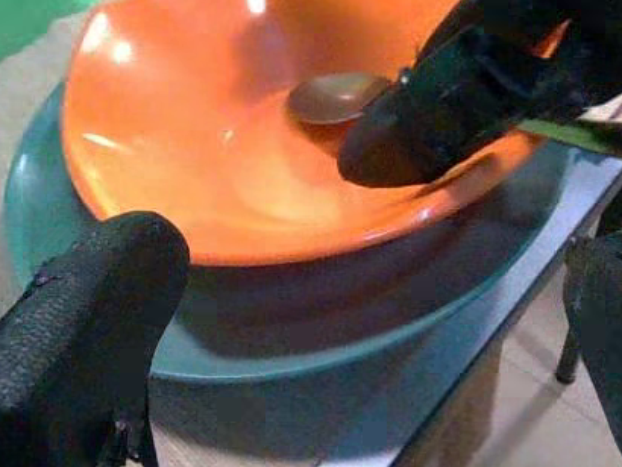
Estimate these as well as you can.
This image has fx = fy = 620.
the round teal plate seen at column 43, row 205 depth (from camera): 254 millimetres
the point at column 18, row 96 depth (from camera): 365 millimetres
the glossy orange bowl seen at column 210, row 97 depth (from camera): 283 millimetres
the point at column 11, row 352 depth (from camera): 63 millimetres
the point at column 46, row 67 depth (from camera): 379 millimetres
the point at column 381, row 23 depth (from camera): 277 millimetres
